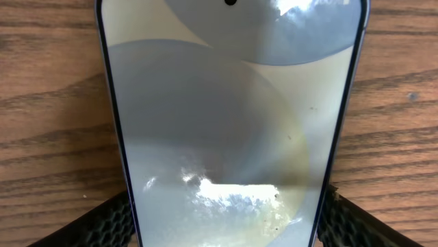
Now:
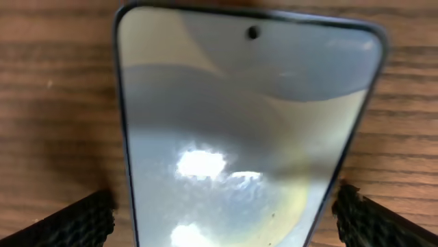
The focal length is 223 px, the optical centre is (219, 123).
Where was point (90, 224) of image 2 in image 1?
on the gripper
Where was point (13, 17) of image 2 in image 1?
[57, 158]
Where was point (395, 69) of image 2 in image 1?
[353, 151]
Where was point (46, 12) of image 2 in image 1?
[78, 151]
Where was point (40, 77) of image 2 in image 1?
[77, 193]
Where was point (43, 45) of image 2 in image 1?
[78, 172]
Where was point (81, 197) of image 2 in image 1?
on the gripper
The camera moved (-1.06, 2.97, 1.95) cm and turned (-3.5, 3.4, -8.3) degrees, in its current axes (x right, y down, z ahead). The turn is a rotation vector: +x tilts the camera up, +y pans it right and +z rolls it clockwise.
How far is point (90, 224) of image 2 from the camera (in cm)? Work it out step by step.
Same point in image 1: it moves with the camera, so can't triangulate
Depth by eye ~ 7.9 cm
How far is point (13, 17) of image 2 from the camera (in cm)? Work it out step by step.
Same point in image 1: (57, 158)
Lens distortion: small
Corrected for the turn = (57, 158) rotated by (3.5, -3.4, 8.3) degrees = (34, 120)
Parallax in y = 120 - 17 = 103 px
Pixels from centre = 120 - 123 = -3 px
Depth = (focal length * move down - pixels from centre * move ahead) / parallax = (223 * 2.97 - (-3) * 1.95) / 103 = (662.31 - (-5.85)) / 103 = 668.16 / 103 = 6.5 cm
